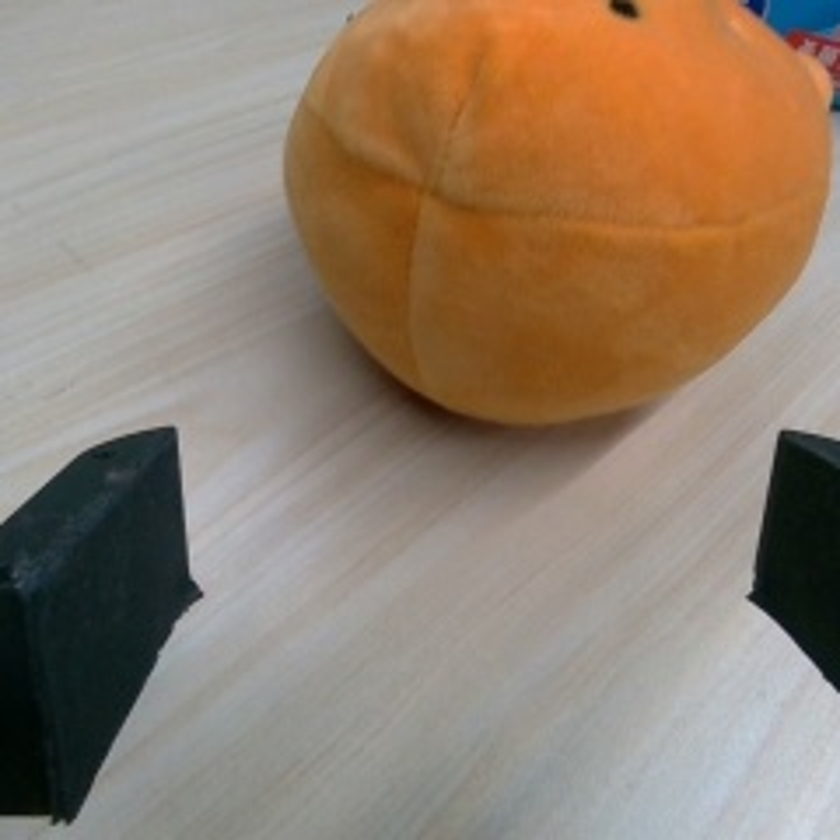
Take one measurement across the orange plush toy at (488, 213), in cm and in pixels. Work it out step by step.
True size: about 11.3 cm
Endpoints: (292, 213), (824, 213)
Size in pixels = 824 - 292 = 532 px
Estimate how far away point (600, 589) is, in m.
0.177
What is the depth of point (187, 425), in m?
0.194
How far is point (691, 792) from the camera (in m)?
0.149
